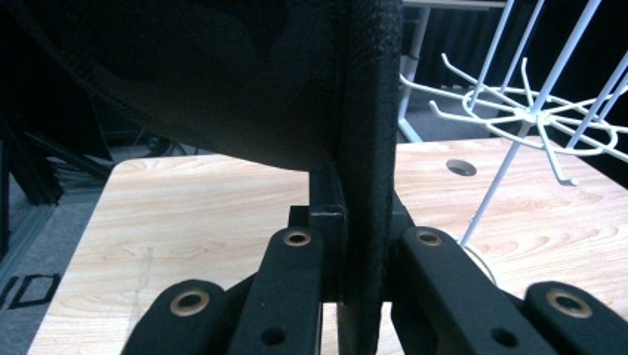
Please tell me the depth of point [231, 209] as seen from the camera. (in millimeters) Roughly 421 mm.
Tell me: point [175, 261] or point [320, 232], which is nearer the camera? Point [320, 232].
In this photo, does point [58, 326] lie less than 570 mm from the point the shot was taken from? Yes.
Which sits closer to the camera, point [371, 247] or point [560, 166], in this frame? Point [371, 247].
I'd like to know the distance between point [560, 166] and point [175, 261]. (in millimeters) Roughly 633 mm.
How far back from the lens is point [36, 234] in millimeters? Roughly 1094 mm.
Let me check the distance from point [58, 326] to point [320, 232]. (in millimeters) Roughly 333 mm.
